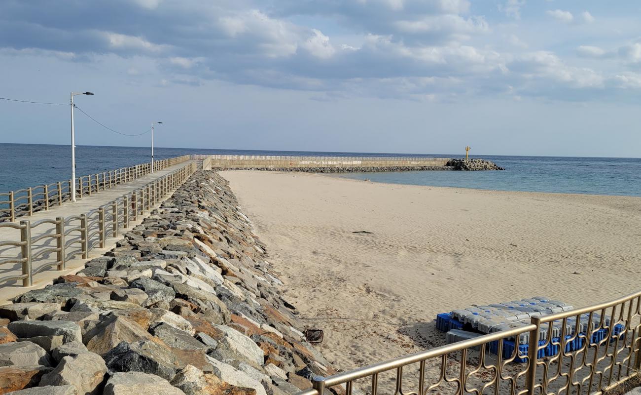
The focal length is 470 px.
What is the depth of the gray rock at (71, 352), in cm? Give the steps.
Edge pixels: (51, 357), (84, 344)
Real size ≈ 26.3 cm
Size in the image = √((84 - 51)² + (357 - 344)²) = 35 px
Depth = focal length × real size / size in the image = 470 × 26.3 / 35 = 353.2 cm
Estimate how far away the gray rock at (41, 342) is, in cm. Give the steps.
Edge pixels: (17, 341), (63, 340)
Real size ≈ 36.0 cm
Size in the image = √((63 - 17)² + (341 - 340)²) = 46 px
Depth = focal length × real size / size in the image = 470 × 36.0 / 46 = 367.8 cm
